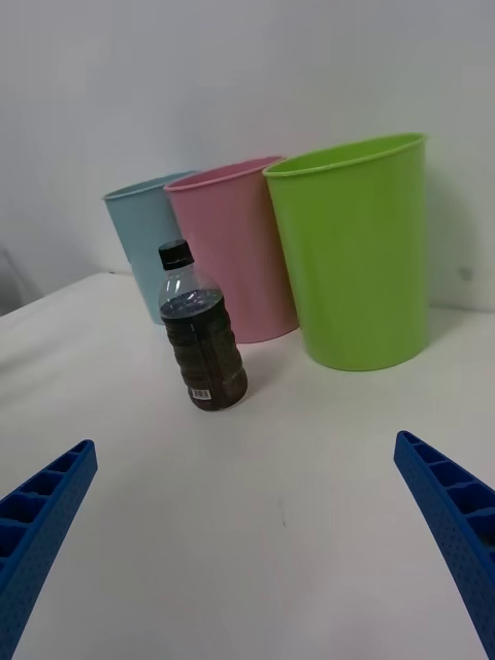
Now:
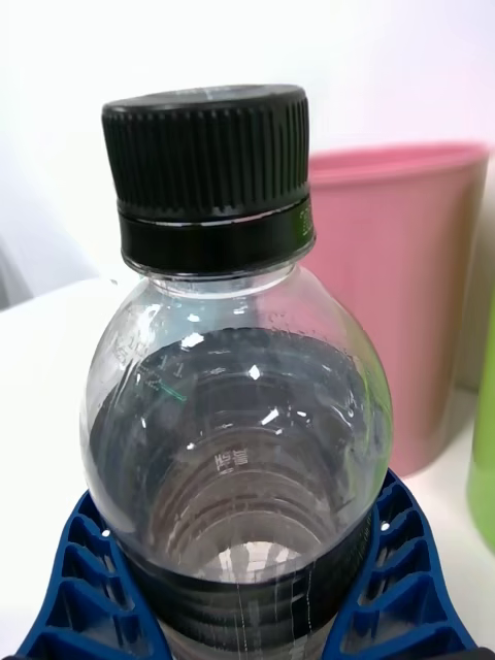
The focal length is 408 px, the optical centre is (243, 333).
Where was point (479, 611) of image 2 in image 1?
[293, 373]
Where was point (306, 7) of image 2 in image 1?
[200, 84]
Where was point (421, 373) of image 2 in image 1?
[267, 274]
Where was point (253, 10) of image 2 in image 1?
[173, 85]
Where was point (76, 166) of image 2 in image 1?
[73, 187]
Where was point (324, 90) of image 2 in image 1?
[218, 128]
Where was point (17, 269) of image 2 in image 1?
[29, 276]
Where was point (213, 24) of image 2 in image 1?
[152, 92]
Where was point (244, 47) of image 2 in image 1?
[172, 105]
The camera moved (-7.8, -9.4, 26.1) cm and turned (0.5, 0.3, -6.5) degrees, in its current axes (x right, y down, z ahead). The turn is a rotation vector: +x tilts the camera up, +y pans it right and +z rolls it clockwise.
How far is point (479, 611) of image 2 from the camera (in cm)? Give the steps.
Match in image 1: (293, 373)
Lens distortion: too large to triangulate
Estimated depth ~ 21.9 cm
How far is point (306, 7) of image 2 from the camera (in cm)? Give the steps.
Match in image 1: (200, 84)
Lens distortion: too large to triangulate
Estimated depth ~ 33.9 cm
